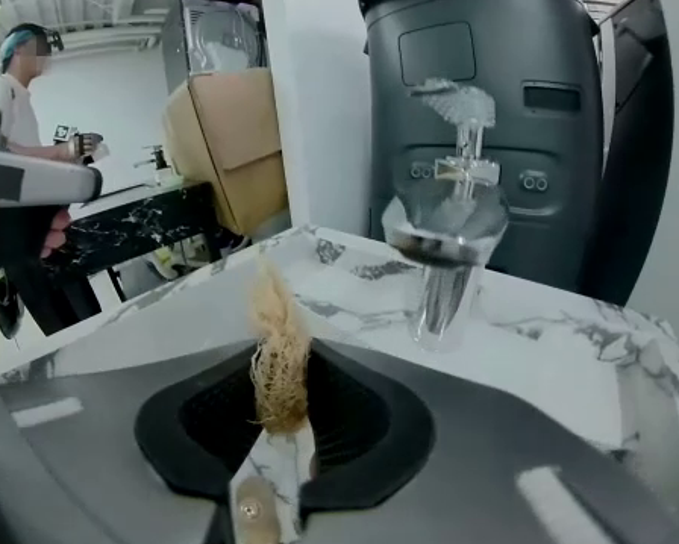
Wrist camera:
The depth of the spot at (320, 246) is 307 mm.
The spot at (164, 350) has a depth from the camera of 202 mm.
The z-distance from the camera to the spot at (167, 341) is 202 mm.
